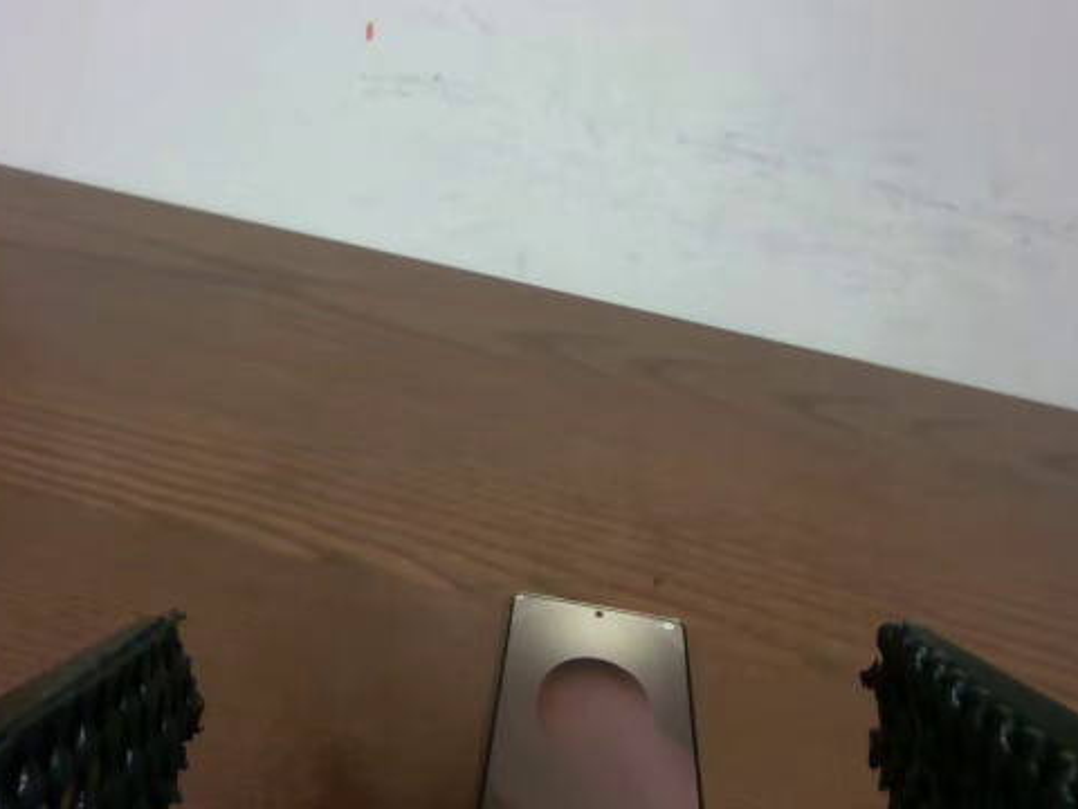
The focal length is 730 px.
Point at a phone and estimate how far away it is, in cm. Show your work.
Pixel: (594, 722)
Edges: (497, 701), (690, 701)
Size in pixels = 690 - 497 = 193 px
Actual size ≈ 7.6 cm
Distance = focal length × actual size / size in pixels = 730 × 7.6 / 193 = 28.7 cm
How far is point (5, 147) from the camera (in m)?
0.594
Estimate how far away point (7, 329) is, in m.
0.406
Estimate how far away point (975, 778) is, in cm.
7.9
